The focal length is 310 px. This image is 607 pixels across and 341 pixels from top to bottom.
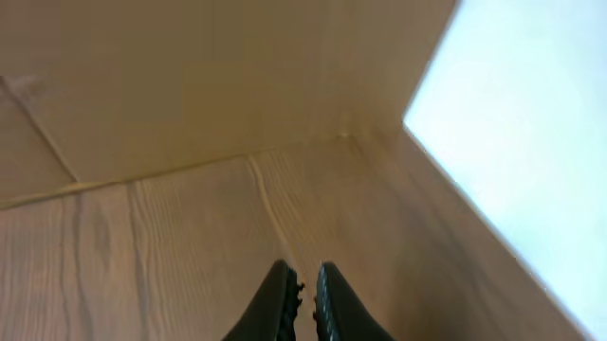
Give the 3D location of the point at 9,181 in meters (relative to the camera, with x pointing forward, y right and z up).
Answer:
(0.400, -0.388, -0.013)

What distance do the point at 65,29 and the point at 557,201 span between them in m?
0.627

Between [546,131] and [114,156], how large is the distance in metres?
0.604

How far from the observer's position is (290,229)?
0.463 metres

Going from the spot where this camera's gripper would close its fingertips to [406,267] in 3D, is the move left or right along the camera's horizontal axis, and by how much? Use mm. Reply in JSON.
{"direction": "right", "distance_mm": 148}

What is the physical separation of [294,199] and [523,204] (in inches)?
13.86

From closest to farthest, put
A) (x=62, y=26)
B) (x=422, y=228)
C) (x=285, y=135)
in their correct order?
1. (x=62, y=26)
2. (x=422, y=228)
3. (x=285, y=135)

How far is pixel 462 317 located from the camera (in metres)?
0.414

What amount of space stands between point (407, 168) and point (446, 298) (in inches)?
9.42

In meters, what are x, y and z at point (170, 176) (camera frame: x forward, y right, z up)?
(0.493, -0.218, -0.009)

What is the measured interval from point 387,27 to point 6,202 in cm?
59.3

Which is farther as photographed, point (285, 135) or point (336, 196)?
point (285, 135)

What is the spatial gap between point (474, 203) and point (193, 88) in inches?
19.66

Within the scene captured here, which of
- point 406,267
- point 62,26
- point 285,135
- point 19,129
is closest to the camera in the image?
point 62,26

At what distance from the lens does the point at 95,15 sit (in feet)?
0.997

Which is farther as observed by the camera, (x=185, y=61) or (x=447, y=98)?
(x=447, y=98)

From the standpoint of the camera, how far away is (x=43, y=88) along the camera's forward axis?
1.095ft

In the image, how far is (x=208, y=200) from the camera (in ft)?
1.558

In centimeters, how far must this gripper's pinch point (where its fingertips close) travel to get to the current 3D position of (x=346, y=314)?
3.3

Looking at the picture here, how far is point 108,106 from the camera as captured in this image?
37.9 cm

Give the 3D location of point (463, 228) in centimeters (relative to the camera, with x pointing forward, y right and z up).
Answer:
(50.9, 26.1, -9.6)

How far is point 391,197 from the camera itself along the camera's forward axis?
530 millimetres

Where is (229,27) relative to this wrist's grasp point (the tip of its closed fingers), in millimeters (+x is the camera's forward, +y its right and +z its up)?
(272, -91, 205)

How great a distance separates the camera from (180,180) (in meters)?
0.490

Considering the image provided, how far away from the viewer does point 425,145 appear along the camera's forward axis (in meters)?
0.624

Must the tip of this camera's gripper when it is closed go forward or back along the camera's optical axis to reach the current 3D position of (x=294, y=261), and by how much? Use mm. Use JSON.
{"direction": "forward", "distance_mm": 336}

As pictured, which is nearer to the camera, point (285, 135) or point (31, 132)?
point (31, 132)
